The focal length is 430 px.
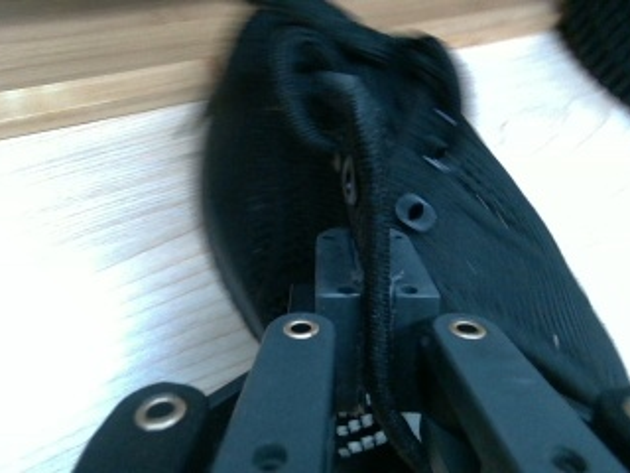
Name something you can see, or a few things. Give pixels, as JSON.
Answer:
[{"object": "shoe", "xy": [499, 259]}]

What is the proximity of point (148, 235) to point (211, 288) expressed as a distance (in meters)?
0.04

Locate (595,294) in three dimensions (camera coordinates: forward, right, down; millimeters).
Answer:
(194, 128, 27)

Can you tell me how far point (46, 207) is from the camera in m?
0.18

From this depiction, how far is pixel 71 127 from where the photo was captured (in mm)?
206

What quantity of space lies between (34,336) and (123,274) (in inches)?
1.43

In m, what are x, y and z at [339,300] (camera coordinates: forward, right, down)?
(0.081, 0.005, 0.012)

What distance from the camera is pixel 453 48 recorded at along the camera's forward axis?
0.28 meters

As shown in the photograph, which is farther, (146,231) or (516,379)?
(146,231)

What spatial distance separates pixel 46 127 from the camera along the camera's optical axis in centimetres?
20.2

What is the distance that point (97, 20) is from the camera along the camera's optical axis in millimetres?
245

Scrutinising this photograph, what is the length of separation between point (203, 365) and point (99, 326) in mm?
42

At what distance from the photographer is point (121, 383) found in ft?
0.49

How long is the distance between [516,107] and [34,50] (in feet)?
0.90

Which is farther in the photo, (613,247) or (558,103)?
(558,103)

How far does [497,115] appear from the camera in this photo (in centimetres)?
25.0

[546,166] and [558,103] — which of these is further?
[558,103]

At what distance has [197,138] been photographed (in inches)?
8.37
